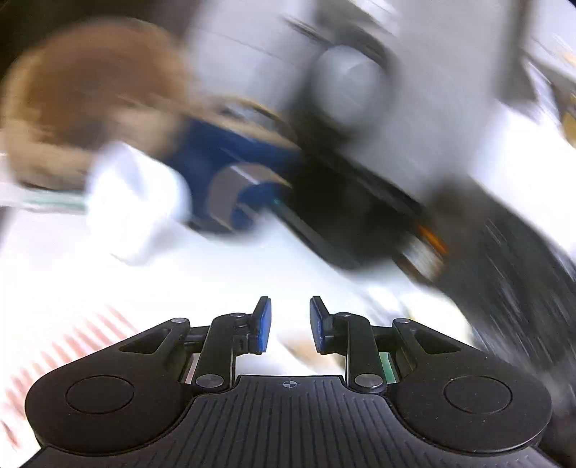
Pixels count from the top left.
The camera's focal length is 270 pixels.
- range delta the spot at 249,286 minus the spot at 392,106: -0.29 m
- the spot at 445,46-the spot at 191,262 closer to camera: The spot at 191,262
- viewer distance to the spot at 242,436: 0.04 m
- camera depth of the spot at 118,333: 0.24 m
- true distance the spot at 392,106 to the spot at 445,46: 0.27 m
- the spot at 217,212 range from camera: 0.40 m
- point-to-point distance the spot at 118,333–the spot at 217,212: 0.23 m
